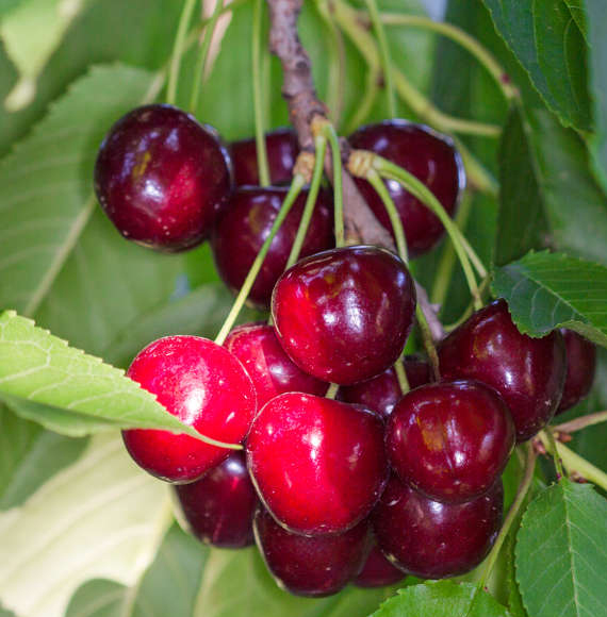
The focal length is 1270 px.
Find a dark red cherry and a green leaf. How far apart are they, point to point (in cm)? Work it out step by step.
Dark red cherry: at (193, 402), depth ≈ 20.0 cm
Green leaf: at (441, 602), depth ≈ 21.2 cm
Gap in the image plane ≈ 5.3 cm
Depth gap = 21.2 - 20.0 = 1.2 cm
Distance = sqrt(gap in the image plane^2 + depth gap^2) = sqrt(5.3^2 + 1.2^2) = 5.4 cm
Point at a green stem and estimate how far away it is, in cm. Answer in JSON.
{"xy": [260, 260], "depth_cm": 22.5}
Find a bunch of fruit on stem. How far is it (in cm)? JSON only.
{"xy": [325, 335], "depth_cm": 20.3}
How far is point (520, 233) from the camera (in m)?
0.287
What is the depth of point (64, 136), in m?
0.293
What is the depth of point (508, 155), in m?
0.296
